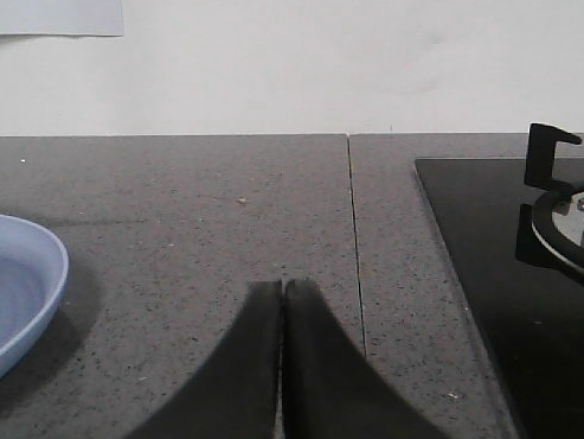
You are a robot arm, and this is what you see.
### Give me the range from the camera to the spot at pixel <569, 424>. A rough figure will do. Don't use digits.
twenty-five centimetres

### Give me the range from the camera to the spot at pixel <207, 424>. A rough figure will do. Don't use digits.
seven centimetres

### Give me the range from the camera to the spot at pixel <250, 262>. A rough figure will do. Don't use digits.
thirty-nine centimetres

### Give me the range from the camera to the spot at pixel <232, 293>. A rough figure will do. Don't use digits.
thirty-five centimetres

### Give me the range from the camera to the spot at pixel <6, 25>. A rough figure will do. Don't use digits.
sixty-three centimetres

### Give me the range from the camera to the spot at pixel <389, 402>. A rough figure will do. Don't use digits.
eight centimetres

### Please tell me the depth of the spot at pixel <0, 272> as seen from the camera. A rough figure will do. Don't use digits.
thirty-seven centimetres

